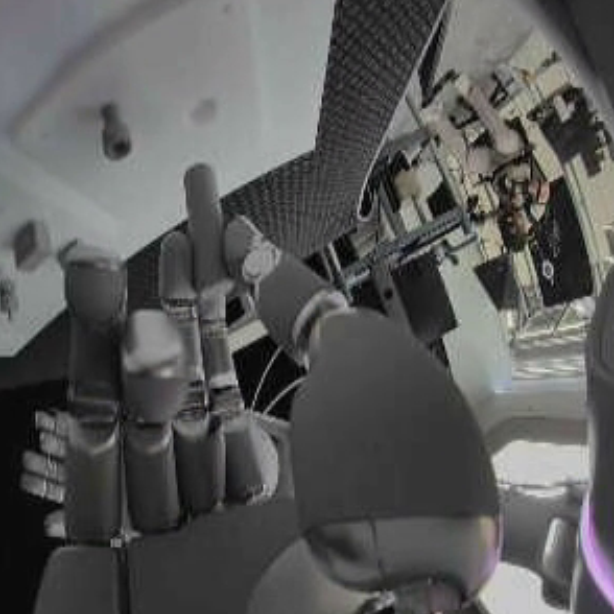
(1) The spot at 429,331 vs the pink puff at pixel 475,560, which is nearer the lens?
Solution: no pink puff visible
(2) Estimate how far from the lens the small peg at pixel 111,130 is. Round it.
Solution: 4 inches
